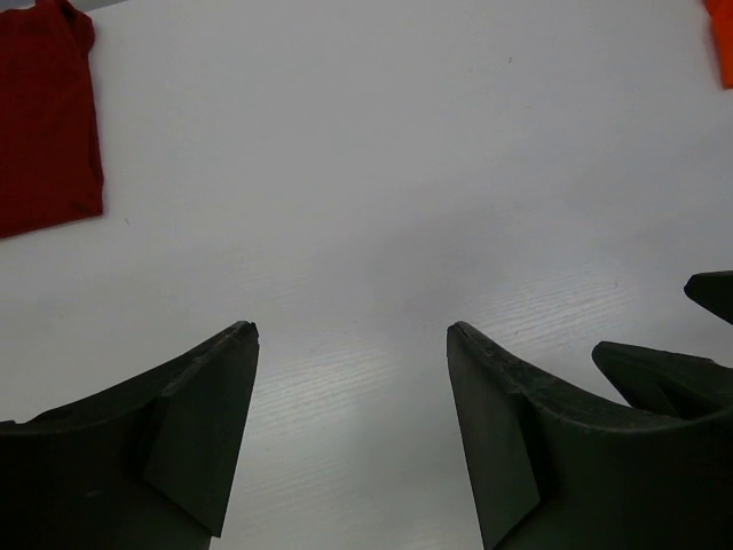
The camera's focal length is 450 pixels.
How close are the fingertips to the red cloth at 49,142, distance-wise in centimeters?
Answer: The gap between the jaw tips and the red cloth at 49,142 is about 39.4 centimetres.
